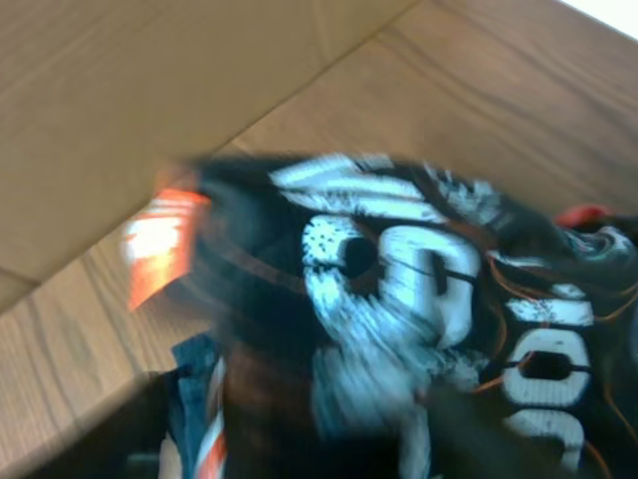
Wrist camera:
Input: Need to know if the spot at pixel column 427, row 105 is further from the camera than the spot at pixel column 13, row 202. Reply YES or NO.
Output: YES
Input: How far is the spot at pixel column 109, row 301 from where the picture was taken?
Output: 0.413 m
Input: So how far away from us is the spot at pixel column 13, row 387 in this picture?
Output: 0.396 m
Input: Estimate how far the spot at pixel column 427, row 105 lies from the spot at pixel column 594, row 173 in the physical scene.
Output: 0.163 m
Input: I'd like to know the distance between the spot at pixel column 109, row 301 and the spot at pixel column 13, row 387.
Output: 0.120 m
